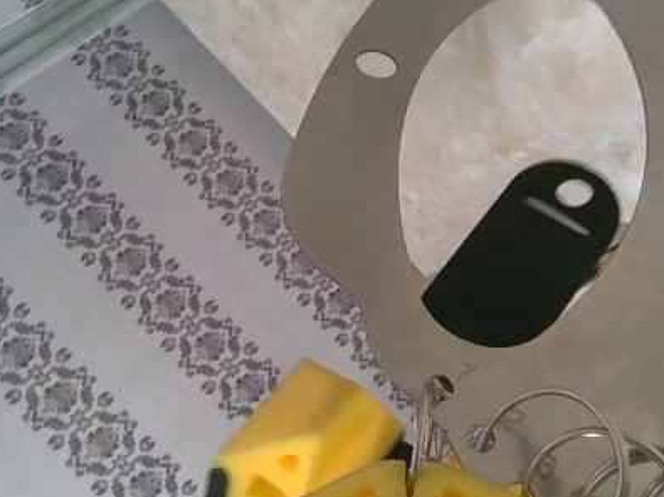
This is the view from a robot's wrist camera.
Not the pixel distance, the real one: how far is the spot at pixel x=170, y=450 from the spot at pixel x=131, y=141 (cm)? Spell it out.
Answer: thirty-three centimetres
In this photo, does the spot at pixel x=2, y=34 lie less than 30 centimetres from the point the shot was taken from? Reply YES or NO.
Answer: NO
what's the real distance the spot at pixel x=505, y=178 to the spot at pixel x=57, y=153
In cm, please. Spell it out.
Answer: fifty centimetres
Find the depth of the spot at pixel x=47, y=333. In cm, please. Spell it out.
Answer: sixty-nine centimetres
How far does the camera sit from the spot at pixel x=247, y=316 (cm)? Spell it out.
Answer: seventy-two centimetres
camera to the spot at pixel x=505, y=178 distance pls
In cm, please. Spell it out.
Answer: forty-three centimetres
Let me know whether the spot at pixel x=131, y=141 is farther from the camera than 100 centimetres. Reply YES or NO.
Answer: NO
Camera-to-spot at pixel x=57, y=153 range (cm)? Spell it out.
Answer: seventy-three centimetres
